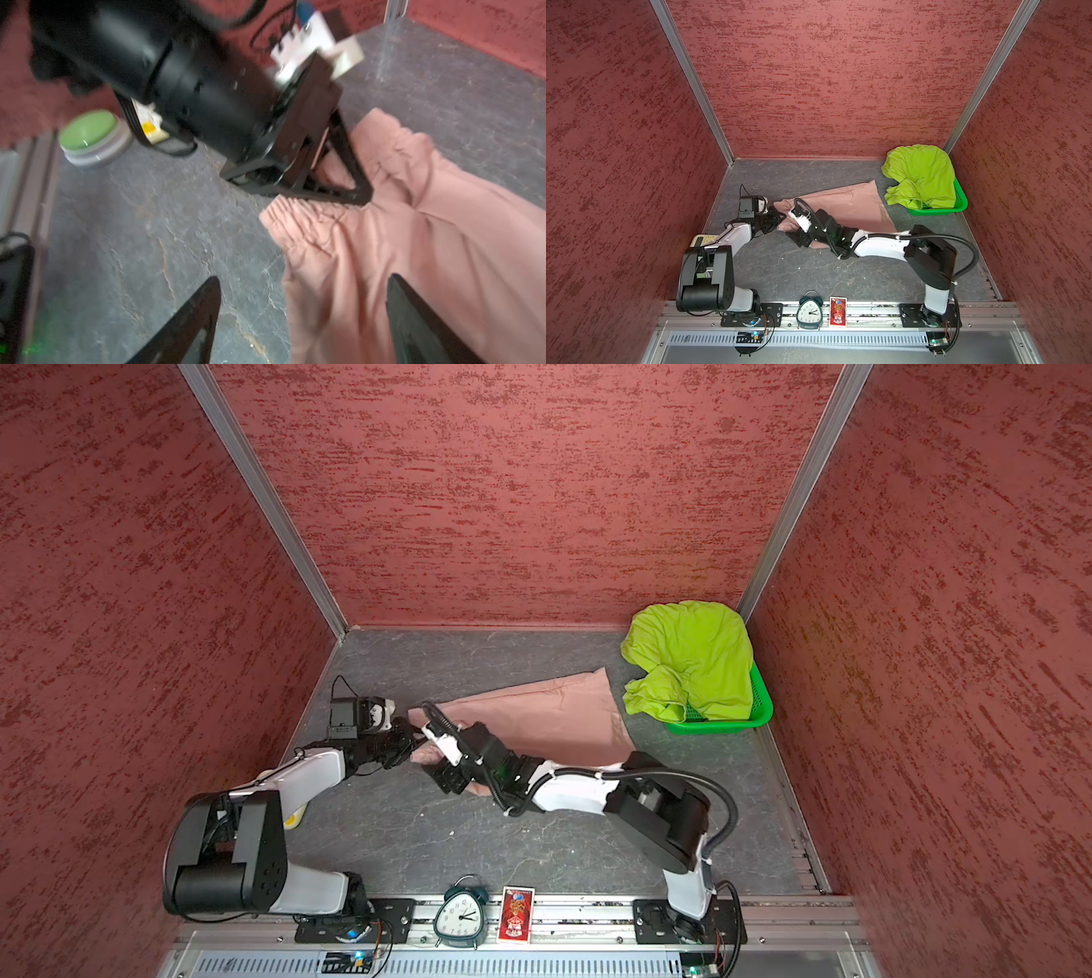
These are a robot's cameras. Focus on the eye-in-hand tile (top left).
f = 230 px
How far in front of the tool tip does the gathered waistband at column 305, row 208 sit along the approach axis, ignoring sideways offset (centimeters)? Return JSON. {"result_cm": 6.1}
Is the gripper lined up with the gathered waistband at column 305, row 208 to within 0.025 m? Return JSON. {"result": true}
